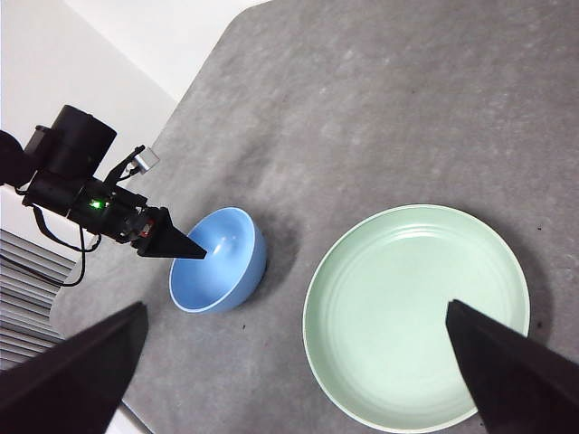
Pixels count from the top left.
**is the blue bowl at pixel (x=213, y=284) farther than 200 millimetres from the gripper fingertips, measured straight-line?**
Yes

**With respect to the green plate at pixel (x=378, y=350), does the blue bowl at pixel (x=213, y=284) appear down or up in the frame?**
Up

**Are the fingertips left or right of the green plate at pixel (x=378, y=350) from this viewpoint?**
Left

